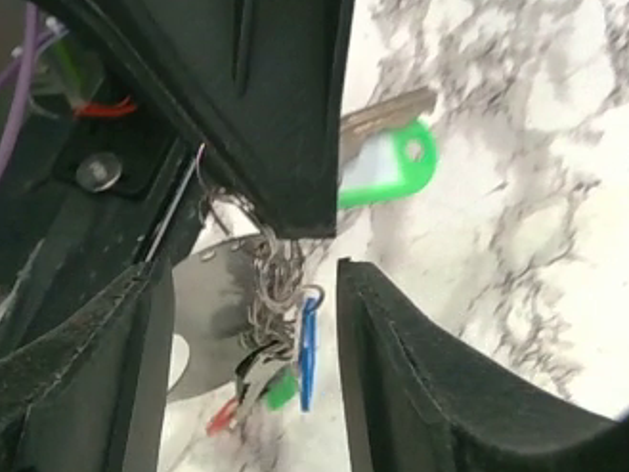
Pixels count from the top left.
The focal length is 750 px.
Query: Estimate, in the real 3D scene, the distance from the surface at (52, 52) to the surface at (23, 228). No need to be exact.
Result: 151 millimetres.
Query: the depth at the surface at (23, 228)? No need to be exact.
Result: 469 millimetres.
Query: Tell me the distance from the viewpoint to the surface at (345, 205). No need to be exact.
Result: 181 millimetres.
